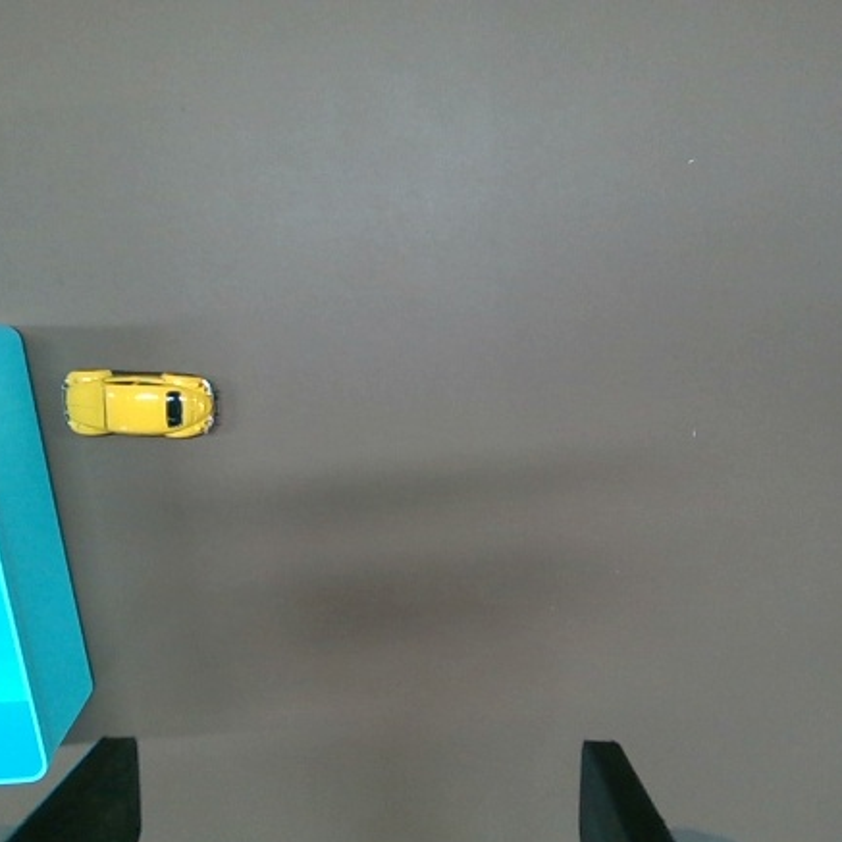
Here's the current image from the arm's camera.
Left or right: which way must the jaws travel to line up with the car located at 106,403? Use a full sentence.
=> Measured against the claw, the car located at 106,403 lies left.
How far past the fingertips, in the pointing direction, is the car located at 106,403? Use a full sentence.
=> Along the tool axis, the car located at 106,403 sits beyond the tool tip by 0.357 meters.
